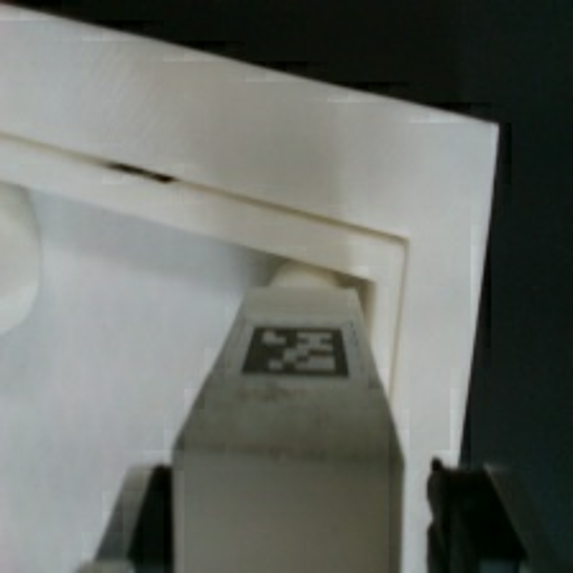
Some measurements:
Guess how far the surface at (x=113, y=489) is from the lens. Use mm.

about 157 mm

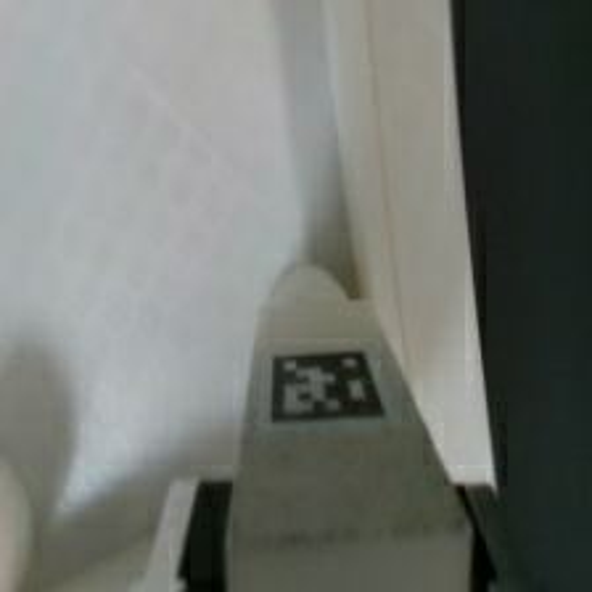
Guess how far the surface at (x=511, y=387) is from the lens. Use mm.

about 151 mm

